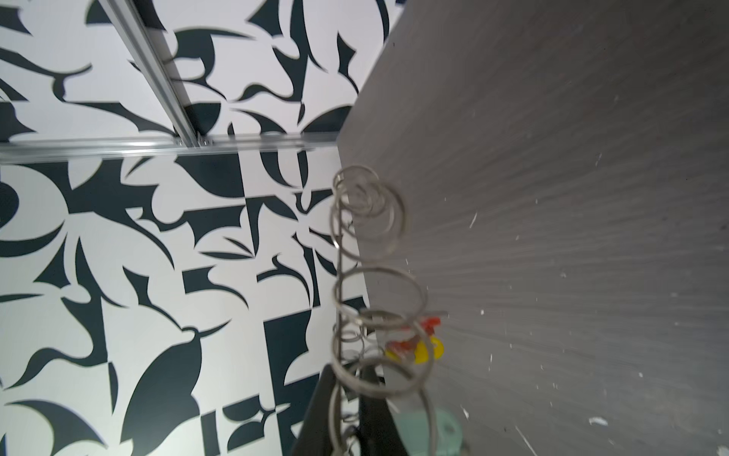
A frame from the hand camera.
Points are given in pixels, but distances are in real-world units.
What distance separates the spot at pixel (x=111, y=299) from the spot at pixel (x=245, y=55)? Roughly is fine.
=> Approximately 0.59 meters
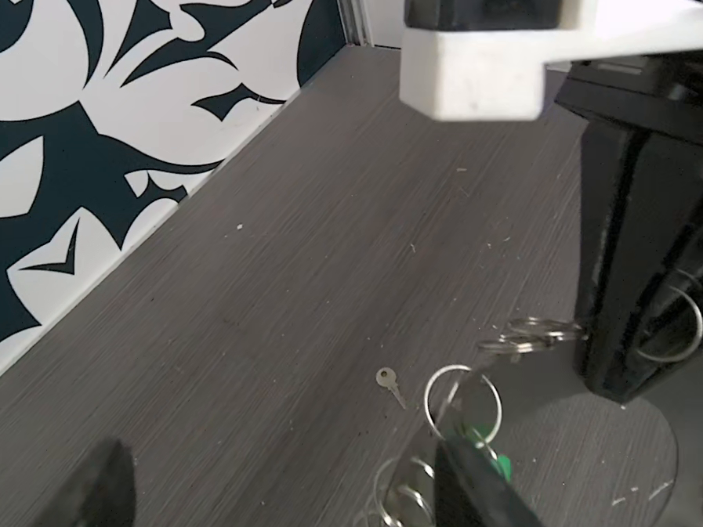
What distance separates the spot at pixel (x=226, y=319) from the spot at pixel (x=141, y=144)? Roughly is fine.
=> Approximately 0.26 meters
